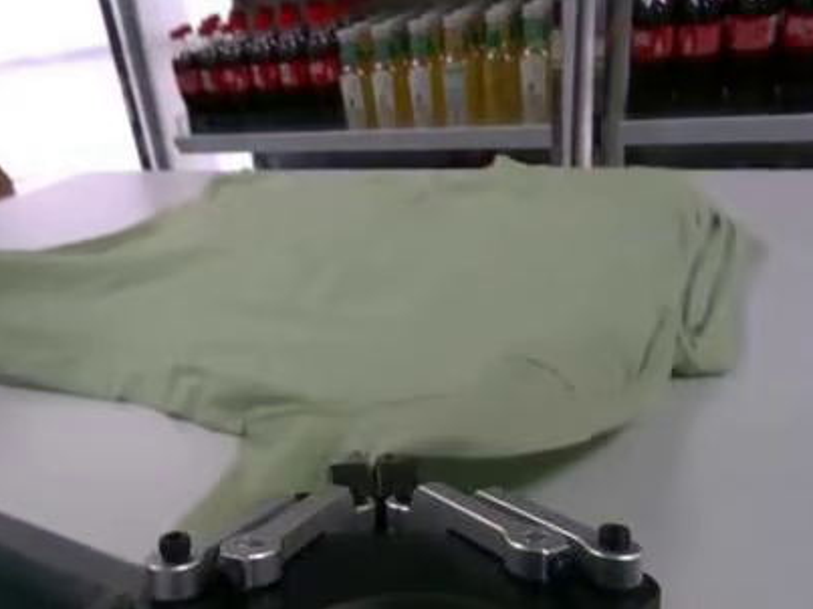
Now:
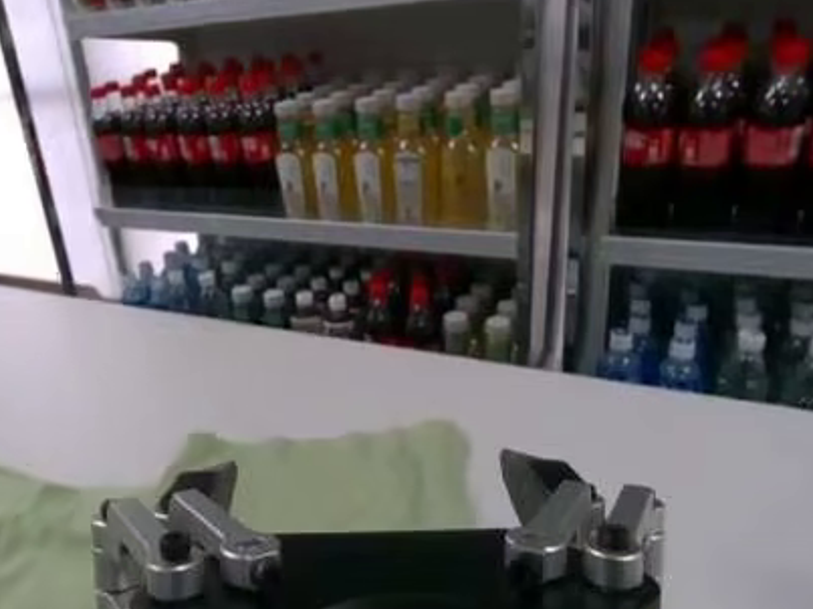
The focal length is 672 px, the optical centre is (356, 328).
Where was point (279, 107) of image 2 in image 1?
[341, 35]
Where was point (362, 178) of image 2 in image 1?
[415, 90]
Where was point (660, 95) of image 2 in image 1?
[663, 0]
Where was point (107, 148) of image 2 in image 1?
[186, 82]
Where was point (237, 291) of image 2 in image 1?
hidden
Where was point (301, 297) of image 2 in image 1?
hidden
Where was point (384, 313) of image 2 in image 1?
hidden
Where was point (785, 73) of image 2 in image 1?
out of view
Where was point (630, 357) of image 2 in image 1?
hidden
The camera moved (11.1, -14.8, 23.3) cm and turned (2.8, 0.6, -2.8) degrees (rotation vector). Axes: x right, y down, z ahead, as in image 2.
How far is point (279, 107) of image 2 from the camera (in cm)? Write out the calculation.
In image 1: (341, 35)
Lens distortion: small
Corrected for the turn = (341, 35) rotated by (-2.8, -0.6, 2.8) degrees = (348, 73)
Disparity in x = 348 - 279 = 69 px
Pixels from centre = 348 - 356 = -8 px
Depth = (focal length × move right - pixels from centre × move ahead) / disparity = (672 × 11.1 - (-8) × 23.3) / 69 = (7459.2 - (-186.4)) / 69 = 7645.6 / 69 = 110.8 cm
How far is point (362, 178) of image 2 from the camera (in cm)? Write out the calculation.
In image 1: (415, 90)
Lens distortion: small
Corrected for the turn = (415, 90) rotated by (-2.8, -0.6, 2.8) degrees = (418, 129)
Disparity in x = 418 - 362 = 56 px
Pixels from centre = 418 - 356 = 62 px
Depth = (focal length × move right - pixels from centre × move ahead) / disparity = (672 × 11.1 - 62 × 23.3) / 56 = (7459.2 - 1444.6) / 56 = 6014.6 / 56 = 107.4 cm
